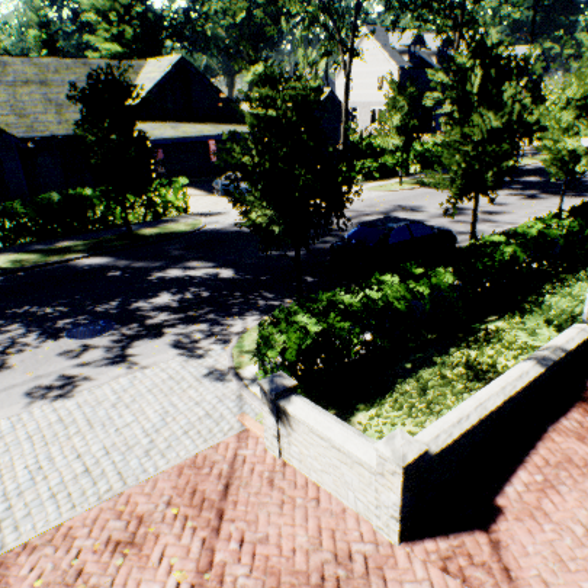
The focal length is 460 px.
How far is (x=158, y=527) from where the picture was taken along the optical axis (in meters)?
6.48

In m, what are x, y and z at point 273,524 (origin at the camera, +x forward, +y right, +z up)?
(6.16, -0.24, -3.04)

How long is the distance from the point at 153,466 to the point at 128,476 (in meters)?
0.38

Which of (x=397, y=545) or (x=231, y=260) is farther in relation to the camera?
(x=231, y=260)

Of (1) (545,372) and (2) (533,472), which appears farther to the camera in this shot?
(1) (545,372)

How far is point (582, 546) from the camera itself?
4746mm

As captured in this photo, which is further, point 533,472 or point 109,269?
point 109,269

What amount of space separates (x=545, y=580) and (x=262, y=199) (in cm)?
816

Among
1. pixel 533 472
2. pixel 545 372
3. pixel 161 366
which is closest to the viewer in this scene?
pixel 533 472

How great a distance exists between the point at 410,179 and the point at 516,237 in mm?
19020

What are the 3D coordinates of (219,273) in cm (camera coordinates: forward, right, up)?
(1595, -242, 69)

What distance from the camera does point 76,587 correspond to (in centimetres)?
578

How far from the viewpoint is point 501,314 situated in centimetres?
1120

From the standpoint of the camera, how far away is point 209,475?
7.38 m

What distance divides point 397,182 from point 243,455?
25.5 m

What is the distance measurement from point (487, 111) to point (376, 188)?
46.4ft

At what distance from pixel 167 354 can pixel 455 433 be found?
7336mm

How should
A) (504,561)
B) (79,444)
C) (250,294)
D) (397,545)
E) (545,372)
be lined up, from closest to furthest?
1. (504,561)
2. (397,545)
3. (545,372)
4. (79,444)
5. (250,294)

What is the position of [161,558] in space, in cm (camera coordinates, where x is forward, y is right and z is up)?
(596, -161, -329)

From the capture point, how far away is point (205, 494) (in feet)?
22.9

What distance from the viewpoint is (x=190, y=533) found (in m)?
6.27

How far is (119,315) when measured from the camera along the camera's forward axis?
13.2 metres

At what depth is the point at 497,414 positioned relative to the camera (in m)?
6.27
